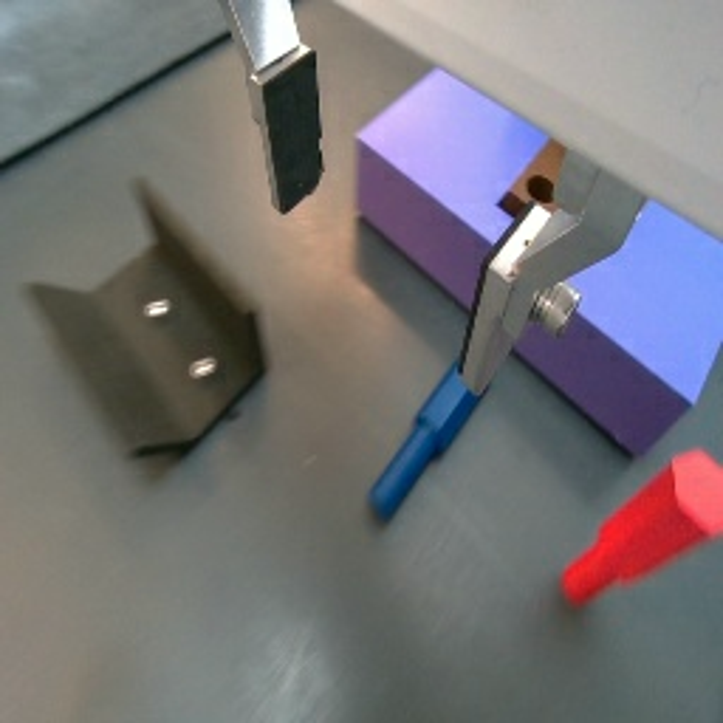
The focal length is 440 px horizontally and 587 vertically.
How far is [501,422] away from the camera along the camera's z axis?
0.271 m

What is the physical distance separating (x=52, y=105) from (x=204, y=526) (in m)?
0.317

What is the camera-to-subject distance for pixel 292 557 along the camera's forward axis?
0.234 meters

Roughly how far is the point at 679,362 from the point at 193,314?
0.284 metres

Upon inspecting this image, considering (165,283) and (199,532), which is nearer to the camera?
(199,532)

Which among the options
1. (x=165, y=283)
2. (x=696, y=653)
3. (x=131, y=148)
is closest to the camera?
(x=696, y=653)

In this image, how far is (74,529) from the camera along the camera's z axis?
0.238m

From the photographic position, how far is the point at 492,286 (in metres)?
0.109

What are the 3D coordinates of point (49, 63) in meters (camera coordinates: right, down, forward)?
(-0.257, -0.189, 0.369)

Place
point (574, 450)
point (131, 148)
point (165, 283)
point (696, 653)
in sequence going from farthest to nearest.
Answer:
1. point (131, 148)
2. point (165, 283)
3. point (574, 450)
4. point (696, 653)

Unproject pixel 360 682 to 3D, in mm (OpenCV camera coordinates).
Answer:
(3, 116, 210)

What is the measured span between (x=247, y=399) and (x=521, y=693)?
0.190m

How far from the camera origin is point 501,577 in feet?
0.760

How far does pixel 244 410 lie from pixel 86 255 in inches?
6.39

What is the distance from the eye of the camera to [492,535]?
241 mm

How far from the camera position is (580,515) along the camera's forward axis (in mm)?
247

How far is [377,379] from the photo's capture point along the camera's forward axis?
282 millimetres

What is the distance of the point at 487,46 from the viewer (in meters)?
0.066

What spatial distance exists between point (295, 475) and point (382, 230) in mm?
156

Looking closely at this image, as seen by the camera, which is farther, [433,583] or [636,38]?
[433,583]

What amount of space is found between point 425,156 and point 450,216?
1.61 inches

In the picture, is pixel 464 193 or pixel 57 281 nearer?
pixel 464 193

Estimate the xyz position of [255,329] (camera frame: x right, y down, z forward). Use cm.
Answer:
(-5.6, -1.4, 25.2)
